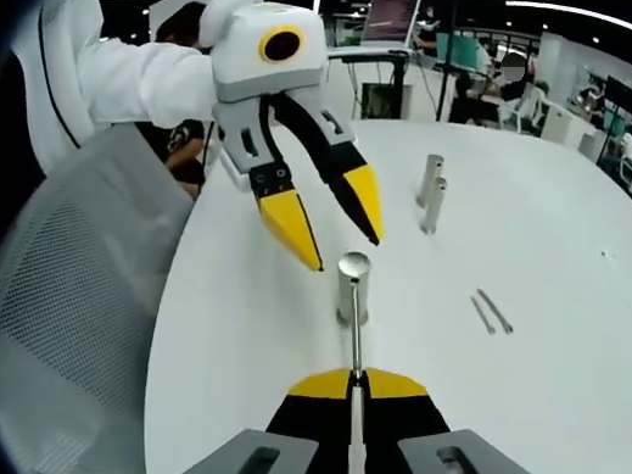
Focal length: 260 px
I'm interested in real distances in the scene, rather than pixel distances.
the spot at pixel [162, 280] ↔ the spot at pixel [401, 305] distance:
10.0 inches
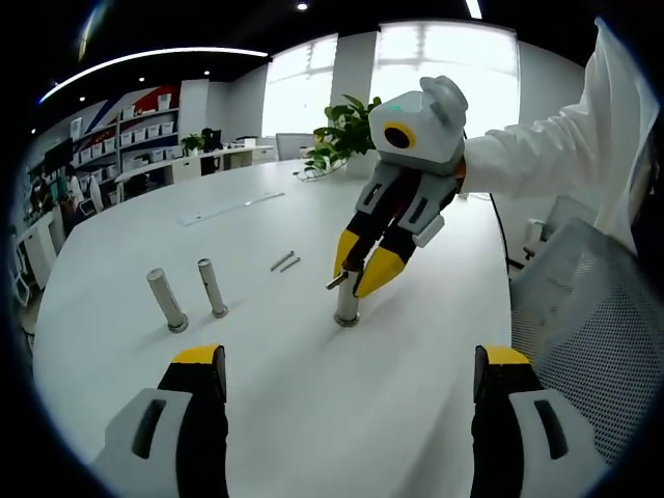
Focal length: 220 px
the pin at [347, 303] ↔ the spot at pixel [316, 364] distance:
2.4 inches
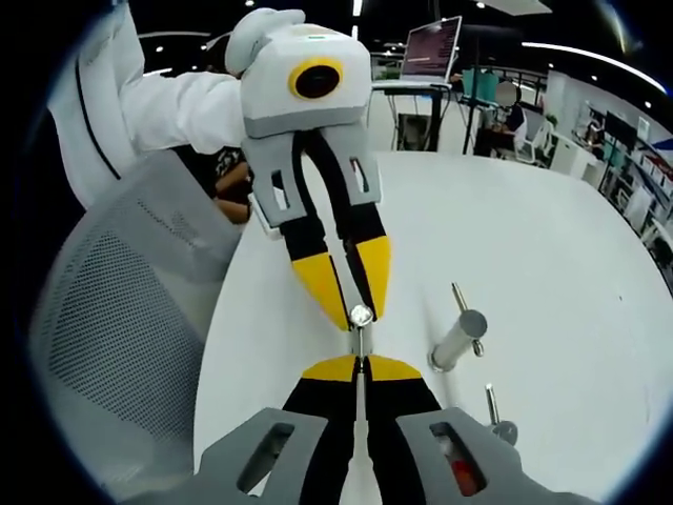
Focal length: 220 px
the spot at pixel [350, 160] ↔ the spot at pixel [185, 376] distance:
9.6 inches
